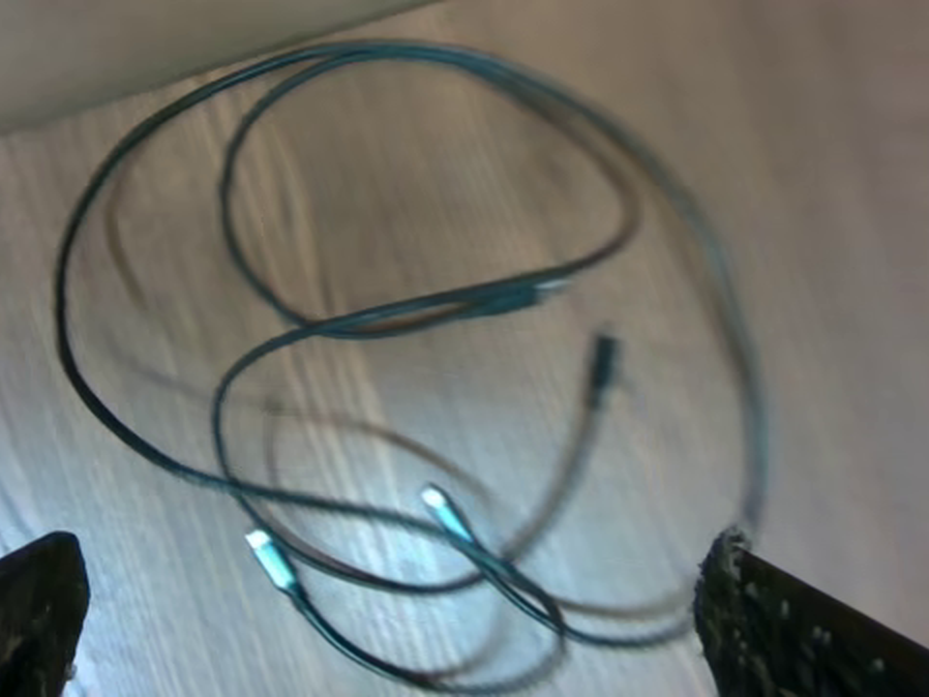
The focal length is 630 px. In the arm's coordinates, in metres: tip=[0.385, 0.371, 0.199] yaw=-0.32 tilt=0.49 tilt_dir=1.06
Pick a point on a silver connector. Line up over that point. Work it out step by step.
Silver connector: at (273, 562)
Going straight down, the gripper lands at: (352, 432)
Error right in the image ~ -0.036 m
Error up in the image ~ -0.061 m
Image right, in the arm's axes = (cos(yaw), sin(yaw)) = (cos(-0.32), sin(-0.32)) = (0.949, -0.315)
Image up, in the arm's axes = (-sin(yaw), cos(yaw)) = (0.315, 0.949)
Move = error right * image right + error up * image up = -0.036 * (0.949, -0.315) + (-0.061) * (0.315, 0.949) = (-0.053, -0.047) m
New position = tip + move = (0.385, 0.371) + (-0.053, -0.047) = (0.332, 0.324) m
Length of the move = sqrt((-0.053)**2 + (-0.047)**2) = 0.071 m
Lined up already (within 0.02 m)? 0.071 >= 0.02, so no
